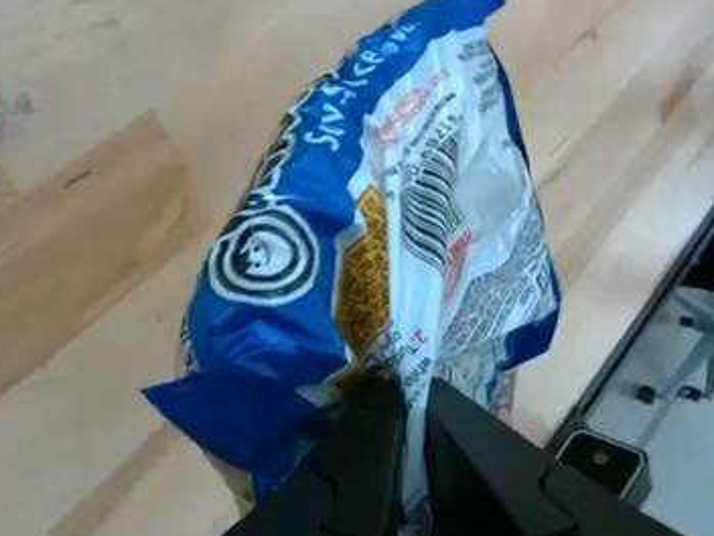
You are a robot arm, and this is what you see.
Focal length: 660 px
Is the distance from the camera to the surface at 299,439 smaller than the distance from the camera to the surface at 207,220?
yes
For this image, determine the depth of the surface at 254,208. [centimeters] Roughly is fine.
approximately 10 cm
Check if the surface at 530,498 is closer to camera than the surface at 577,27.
yes
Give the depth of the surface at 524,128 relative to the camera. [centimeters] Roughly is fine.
approximately 33 cm
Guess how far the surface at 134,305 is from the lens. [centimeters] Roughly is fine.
approximately 21 cm
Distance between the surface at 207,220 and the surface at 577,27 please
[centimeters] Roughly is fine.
approximately 24 cm
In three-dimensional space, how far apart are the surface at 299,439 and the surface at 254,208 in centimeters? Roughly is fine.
approximately 4 cm
